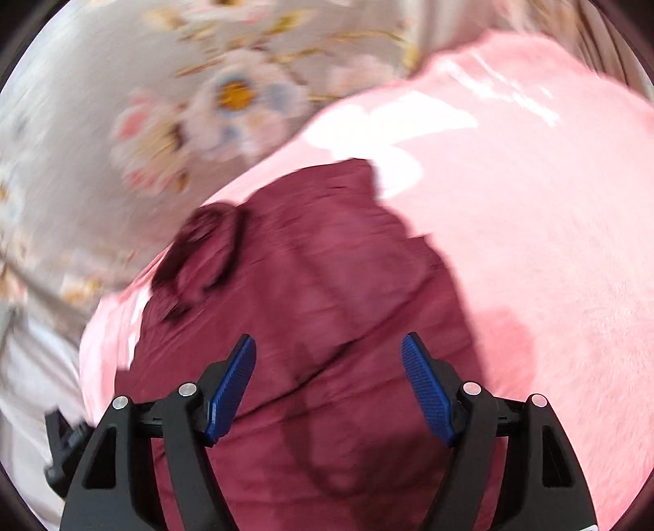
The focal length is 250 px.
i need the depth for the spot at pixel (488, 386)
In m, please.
Approximately 0.108 m.
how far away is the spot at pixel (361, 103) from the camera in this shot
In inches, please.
I'd say 14.5 in.
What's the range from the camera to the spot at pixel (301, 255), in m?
I'd estimate 0.234 m.
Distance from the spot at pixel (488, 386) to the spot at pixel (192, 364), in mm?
The distance is about 293 mm.
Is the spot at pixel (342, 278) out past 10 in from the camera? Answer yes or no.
no
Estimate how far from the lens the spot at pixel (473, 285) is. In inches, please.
5.7 in from the camera.
